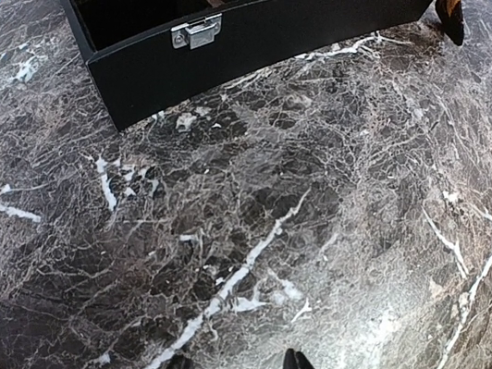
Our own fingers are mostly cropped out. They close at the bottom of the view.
side offset from the jaws to the metal latch at (x=199, y=33) (cm; positive means right): -2.0
forward reach from fingertips to the metal latch at (x=199, y=33) (cm): 11.9
